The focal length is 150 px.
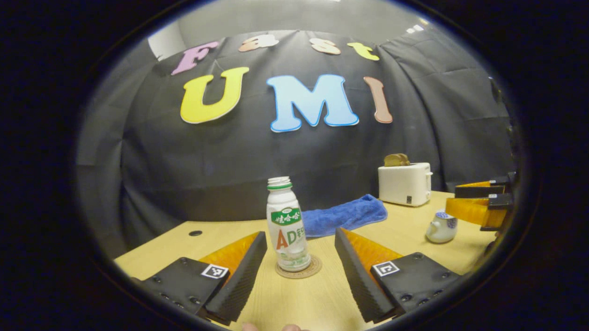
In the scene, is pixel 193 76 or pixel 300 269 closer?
pixel 300 269

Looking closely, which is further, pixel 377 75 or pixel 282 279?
pixel 377 75

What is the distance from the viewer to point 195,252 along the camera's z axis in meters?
0.279

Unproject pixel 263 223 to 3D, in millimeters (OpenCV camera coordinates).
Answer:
(-118, 248, 515)

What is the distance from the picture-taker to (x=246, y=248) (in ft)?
0.313

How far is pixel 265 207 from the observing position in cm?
56.1

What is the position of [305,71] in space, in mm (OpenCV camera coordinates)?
(52, -506, 575)

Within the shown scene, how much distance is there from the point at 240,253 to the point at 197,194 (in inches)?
23.80

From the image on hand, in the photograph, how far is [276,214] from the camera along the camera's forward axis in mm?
203

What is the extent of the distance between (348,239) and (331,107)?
0.598 meters

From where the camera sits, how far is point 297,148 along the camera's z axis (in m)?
0.567

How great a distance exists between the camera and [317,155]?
1.875 feet

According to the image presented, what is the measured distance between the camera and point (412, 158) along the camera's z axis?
2.016 ft

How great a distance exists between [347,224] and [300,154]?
330 mm

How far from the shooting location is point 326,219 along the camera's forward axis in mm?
413

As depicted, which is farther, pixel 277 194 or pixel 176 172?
pixel 176 172

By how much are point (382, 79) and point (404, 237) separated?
2.882 feet

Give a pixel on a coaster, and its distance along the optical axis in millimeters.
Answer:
[304, 273], 206 millimeters
